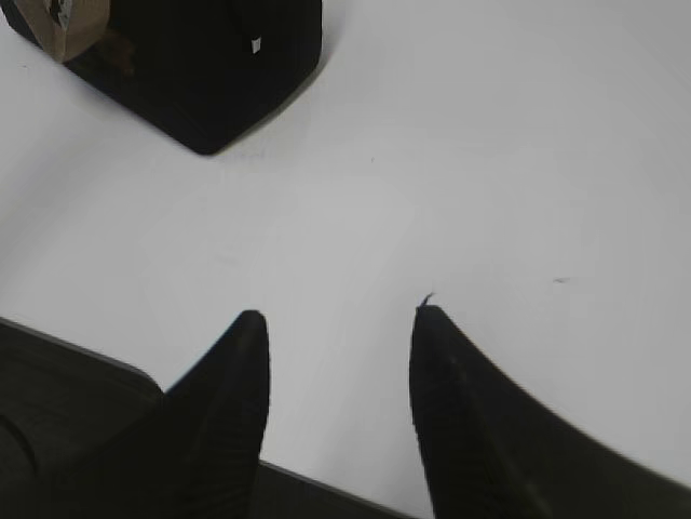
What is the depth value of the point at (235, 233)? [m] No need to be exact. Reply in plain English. The camera sees the point at (235, 233) at a depth of 0.38m.
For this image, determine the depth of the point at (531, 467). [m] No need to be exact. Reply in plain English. The distance from the camera to the point at (531, 467) is 0.06m.
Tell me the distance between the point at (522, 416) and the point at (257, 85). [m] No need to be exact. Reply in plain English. The straight-line distance between the point at (522, 416) and the point at (257, 85) is 0.38m.
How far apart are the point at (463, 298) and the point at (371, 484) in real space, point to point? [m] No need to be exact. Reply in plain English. The Euclidean distance from the point at (463, 298) to the point at (371, 484) measures 0.13m.
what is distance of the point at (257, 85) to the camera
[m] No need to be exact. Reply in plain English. From where the picture was taken, the point at (257, 85) is about 0.41m away.
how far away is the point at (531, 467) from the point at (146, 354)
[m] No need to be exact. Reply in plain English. distance from the point at (146, 354) to the point at (531, 467) is roughly 0.31m
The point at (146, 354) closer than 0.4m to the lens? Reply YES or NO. YES
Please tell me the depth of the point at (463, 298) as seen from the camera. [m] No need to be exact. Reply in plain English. The photo places the point at (463, 298) at a depth of 0.36m.
